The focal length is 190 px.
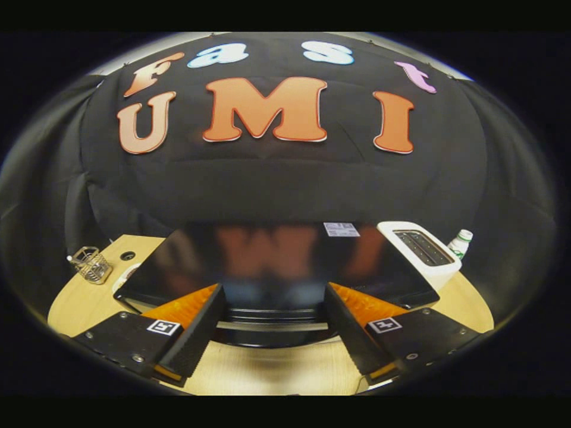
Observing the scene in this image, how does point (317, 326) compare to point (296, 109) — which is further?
point (296, 109)

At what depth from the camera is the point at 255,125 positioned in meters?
0.502

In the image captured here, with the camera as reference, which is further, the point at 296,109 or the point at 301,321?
the point at 296,109

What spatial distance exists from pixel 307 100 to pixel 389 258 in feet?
1.685

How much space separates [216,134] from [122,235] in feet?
2.145

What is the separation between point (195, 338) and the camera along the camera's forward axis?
7.1 centimetres

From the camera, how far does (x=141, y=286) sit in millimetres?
152

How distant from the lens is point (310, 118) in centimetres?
49.5

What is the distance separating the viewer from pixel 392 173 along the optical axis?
0.563 m

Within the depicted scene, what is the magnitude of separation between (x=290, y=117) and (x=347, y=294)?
1.750 feet

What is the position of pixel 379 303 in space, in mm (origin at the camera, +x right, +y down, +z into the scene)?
(61, 64, 101)

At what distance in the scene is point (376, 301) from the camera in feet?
0.344

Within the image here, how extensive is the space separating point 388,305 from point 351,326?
0.032m

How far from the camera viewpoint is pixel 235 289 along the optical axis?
16.8 cm

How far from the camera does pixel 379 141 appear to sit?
521mm

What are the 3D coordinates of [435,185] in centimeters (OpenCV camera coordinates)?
(57.3, -13.3, 57.3)

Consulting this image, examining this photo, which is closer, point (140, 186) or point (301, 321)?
point (301, 321)

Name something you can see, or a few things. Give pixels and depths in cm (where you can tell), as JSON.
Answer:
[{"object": "black toaster oven", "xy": [276, 261], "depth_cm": 21.9}, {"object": "wooden table", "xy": [258, 368]}, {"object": "white slot toaster", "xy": [422, 252], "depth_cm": 31.4}, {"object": "white bottle", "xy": [460, 242]}, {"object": "small wire basket", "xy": [91, 264]}]
